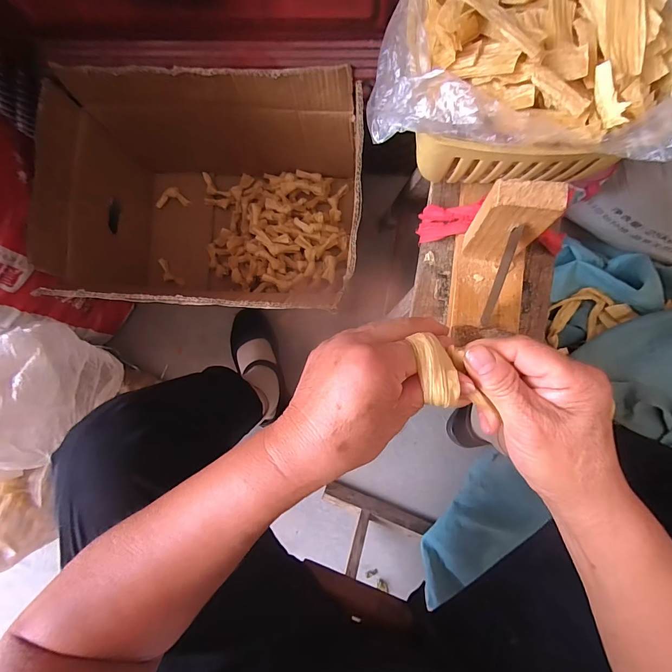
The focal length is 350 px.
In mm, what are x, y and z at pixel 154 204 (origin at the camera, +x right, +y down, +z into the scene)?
(-369, -268, 717)

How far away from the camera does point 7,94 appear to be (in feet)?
1.770

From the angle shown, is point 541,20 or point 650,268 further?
point 650,268

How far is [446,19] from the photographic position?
25.6cm

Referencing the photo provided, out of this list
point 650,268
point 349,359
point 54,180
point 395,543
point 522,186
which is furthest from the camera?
point 395,543

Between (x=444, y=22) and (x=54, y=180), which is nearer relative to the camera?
(x=444, y=22)

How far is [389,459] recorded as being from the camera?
0.682 metres

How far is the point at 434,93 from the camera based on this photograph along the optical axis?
0.230 m

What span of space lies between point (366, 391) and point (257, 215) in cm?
55.8

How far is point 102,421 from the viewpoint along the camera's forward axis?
289mm

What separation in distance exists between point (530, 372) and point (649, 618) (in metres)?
0.154

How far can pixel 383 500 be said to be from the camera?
2.182 ft

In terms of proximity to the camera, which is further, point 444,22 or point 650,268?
point 650,268

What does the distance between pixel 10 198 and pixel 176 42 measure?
0.928 feet

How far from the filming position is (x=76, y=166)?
544 mm

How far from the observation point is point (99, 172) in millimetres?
588

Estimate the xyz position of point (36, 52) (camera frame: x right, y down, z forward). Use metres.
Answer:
(-0.395, -0.374, 0.466)

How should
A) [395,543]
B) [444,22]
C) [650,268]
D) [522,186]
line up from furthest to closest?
[395,543], [650,268], [444,22], [522,186]

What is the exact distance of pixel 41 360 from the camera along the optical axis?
1.312ft

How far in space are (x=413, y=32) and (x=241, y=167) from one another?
0.523m

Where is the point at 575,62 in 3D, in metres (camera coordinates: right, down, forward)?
(0.166, -0.189, 0.244)

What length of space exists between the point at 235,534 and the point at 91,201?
61.3 centimetres

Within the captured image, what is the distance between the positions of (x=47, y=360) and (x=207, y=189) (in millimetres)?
449
